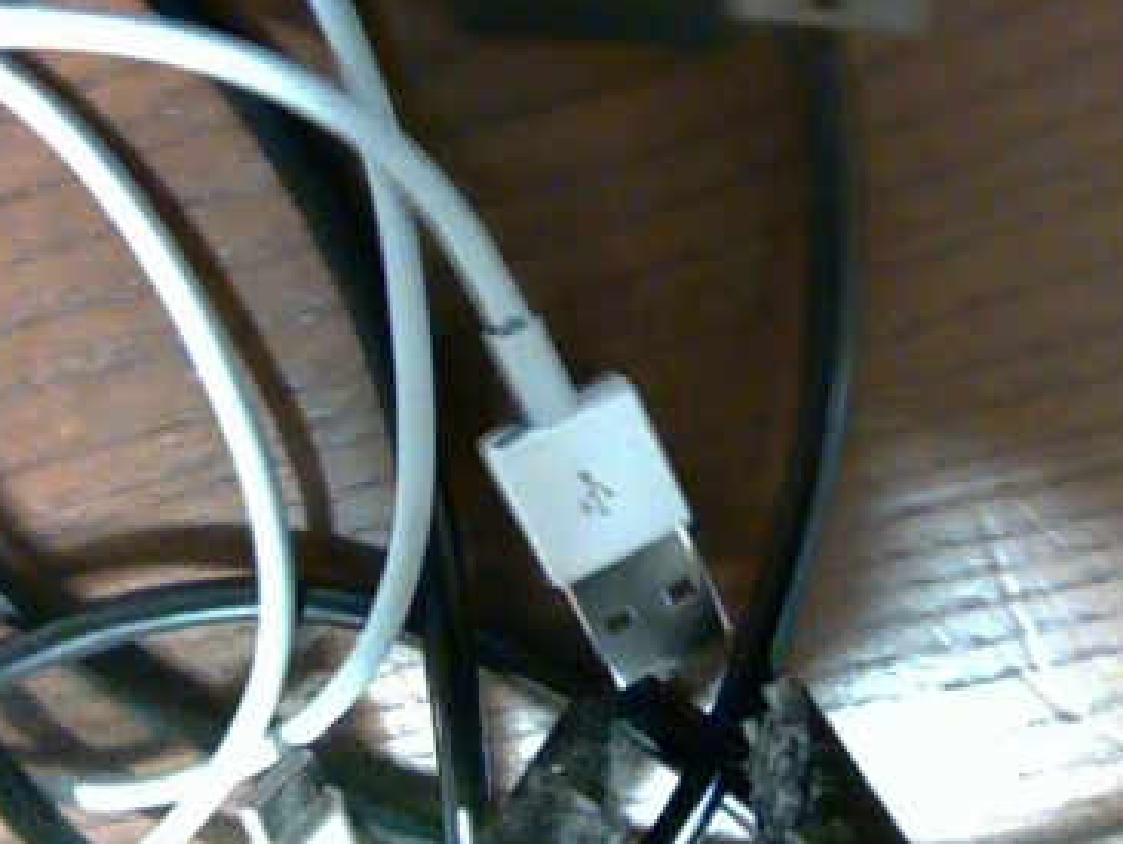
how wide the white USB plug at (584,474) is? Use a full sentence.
A grasp on the white USB plug at (584,474) requires a jaw opening of about 1.4 centimetres.

